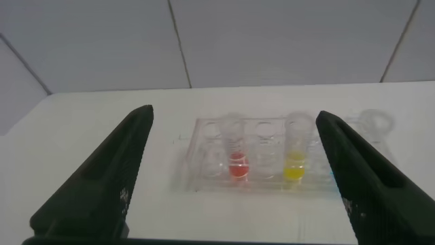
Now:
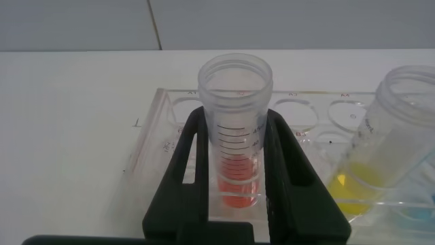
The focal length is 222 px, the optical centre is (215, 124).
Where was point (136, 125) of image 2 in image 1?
[179, 138]
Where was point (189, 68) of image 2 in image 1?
[211, 100]
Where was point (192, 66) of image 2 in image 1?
[212, 99]
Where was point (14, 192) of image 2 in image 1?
hidden
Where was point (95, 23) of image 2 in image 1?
[148, 73]
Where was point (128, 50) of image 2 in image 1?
[168, 89]
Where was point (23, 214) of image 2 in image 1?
hidden
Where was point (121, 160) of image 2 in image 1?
[174, 159]
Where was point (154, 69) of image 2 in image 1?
[188, 102]
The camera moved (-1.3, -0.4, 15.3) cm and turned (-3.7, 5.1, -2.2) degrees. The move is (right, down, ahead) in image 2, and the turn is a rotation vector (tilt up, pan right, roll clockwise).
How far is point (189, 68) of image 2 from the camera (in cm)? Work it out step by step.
In image 1: (211, 100)
Lens distortion: small
Without the rotation = (211, 100) rotated by (3.7, -5.1, 2.2) degrees = (192, 85)
Shift in y = 85 - 68 = 17 px
Pixels from centre = 85 - 124 = -39 px
Depth = (focal length * move down - pixels from centre * move ahead) / shift = (222 * (-0.4) - (-39) * 15.3) / 17 = (-88.8 - (-596.7)) / 17 = 507.9 / 17 = 29.9 cm
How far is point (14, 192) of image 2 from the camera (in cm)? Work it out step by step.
In image 1: hidden, so can't triangulate
Depth ~ 19.9 cm
